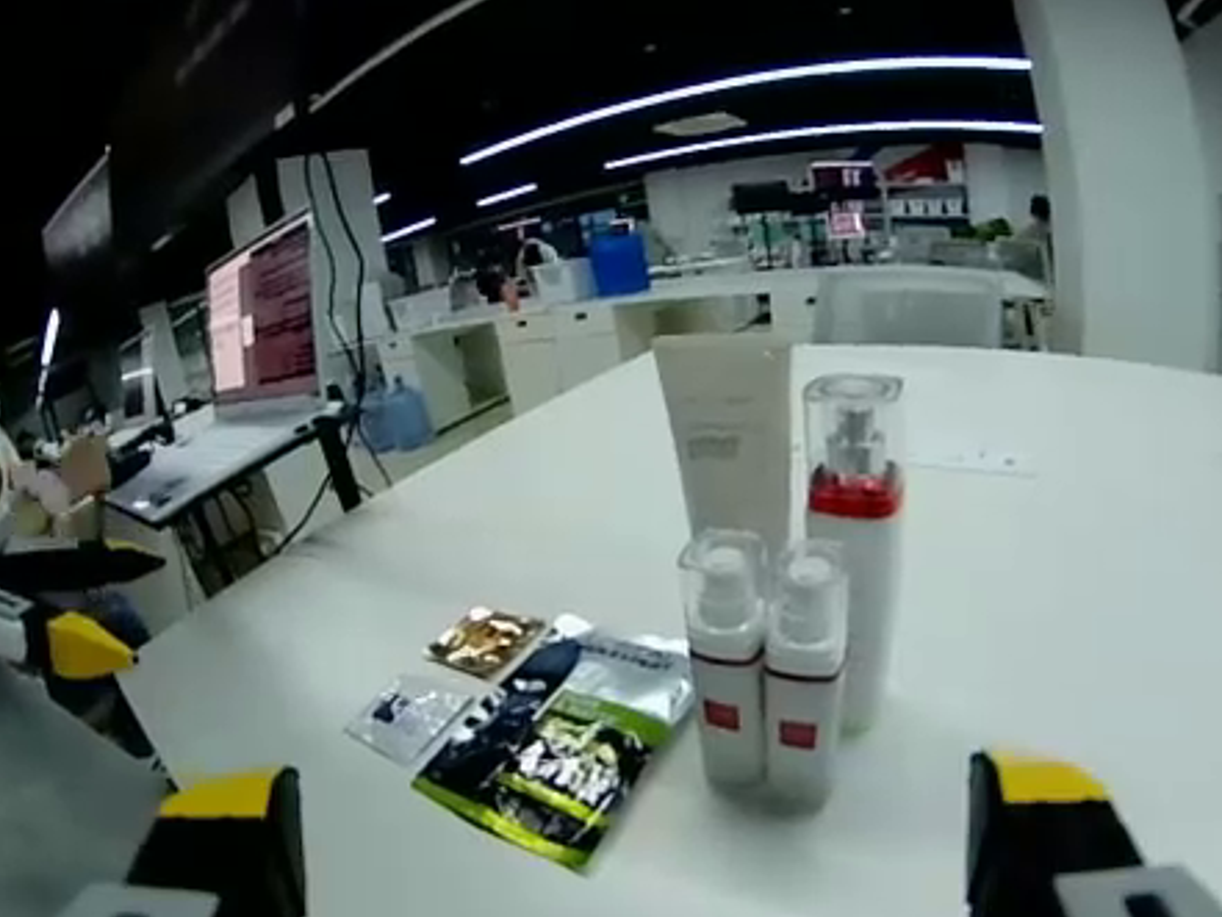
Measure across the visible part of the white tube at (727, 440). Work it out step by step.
Physical size ~ 4.9 cm
Opposite edges: (674, 440), (791, 440)
Size in pixels = 791 - 674 = 117 px
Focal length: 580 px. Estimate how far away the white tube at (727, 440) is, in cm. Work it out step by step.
Distance = focal length * physical size / size in pixels = 580 * 4.9 / 117 = 24.3 cm
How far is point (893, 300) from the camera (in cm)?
110.7
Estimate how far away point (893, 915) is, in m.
0.163
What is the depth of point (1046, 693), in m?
0.238
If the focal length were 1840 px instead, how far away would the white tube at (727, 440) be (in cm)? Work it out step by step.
Distance = focal length * physical size / size in pixels = 1840 * 4.9 / 117 = 77.1 cm
